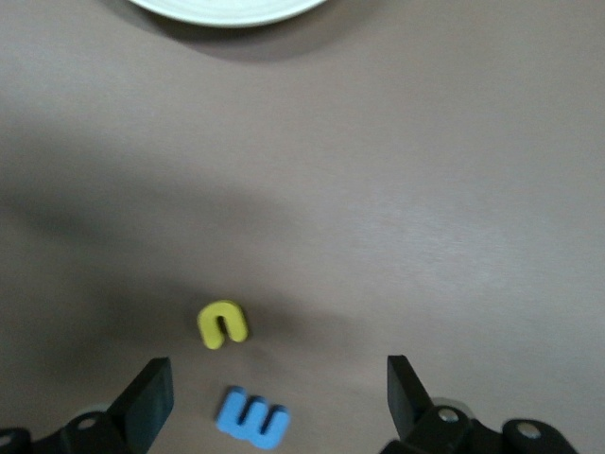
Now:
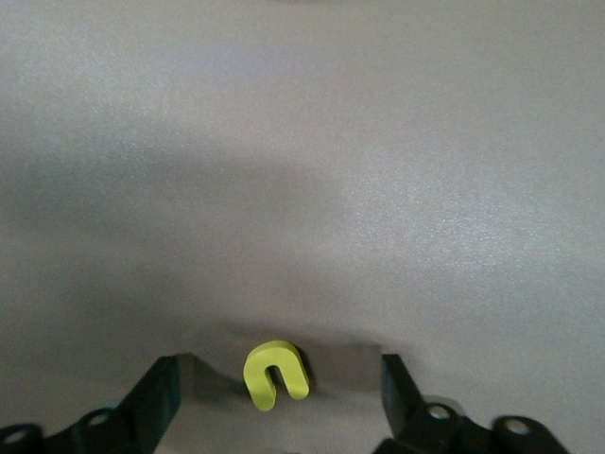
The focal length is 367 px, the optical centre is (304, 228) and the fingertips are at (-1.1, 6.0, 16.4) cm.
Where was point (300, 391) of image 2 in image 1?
[240, 335]
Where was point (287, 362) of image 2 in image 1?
[231, 314]
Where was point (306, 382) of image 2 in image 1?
[244, 328]
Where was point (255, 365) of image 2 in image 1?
[207, 315]
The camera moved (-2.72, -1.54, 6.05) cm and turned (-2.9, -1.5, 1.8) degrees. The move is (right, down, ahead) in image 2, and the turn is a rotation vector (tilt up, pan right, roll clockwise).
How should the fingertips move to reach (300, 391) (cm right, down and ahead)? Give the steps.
In image 1: (240, 335)
Lens distortion: small
Without the rotation = (240, 335) rotated by (2.9, 1.5, -1.8) degrees = (254, 316)
Parallax in y = 316 - 391 = -75 px
Pixels from centre = 316 - 228 = 88 px
Depth = (focal length * move down - pixels from centre * move ahead) / parallax = (367 * (-1.54) - 88 * 6.05) / (-75) = (-565.18 - 532.4) / (-75) = -1097.58 / (-75) = 14.6 cm
Right of the camera = (x - centre x) * depth / focal length = (300 - 304) * 14.6 / 367 = -0.2 cm
Down from the camera = (y - centre y) * depth / focal length = (391 - 228) * 14.6 / 367 = 6.5 cm
From the fingertips = (right, down, depth) - fingertips = (-0.2, 6.5, 14.6) - (-1.1, 6.0, 16.4) = (0.9, 0.5, -1.8) cm
If I closed now, would that point be between the fingertips? yes
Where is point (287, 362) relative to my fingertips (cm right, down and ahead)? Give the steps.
In image 1: (231, 314)
Lens distortion: small
Without the rotation = (231, 314) rotated by (2.9, 1.5, -1.8) degrees = (244, 296)
Parallax in y = 296 - 362 = -66 px
Pixels from centre = 296 - 228 = 68 px
Depth = (focal length * move down - pixels from centre * move ahead) / parallax = (367 * (-1.54) - 68 * 6.05) / (-66) = (-565.18 - 411.4) / (-66) = -976.58 / (-66) = 14.8 cm
Right of the camera = (x - centre x) * depth / focal length = (287 - 304) * 14.8 / 367 = -0.7 cm
Down from the camera = (y - centre y) * depth / focal length = (362 - 228) * 14.8 / 367 = 5.4 cm
From the fingertips = (right, down, depth) - fingertips = (-0.7, 5.4, 14.8) - (-1.1, 6.0, 16.4) = (0.4, -0.6, -1.6) cm
If I closed now, would that point be between the fingertips? yes
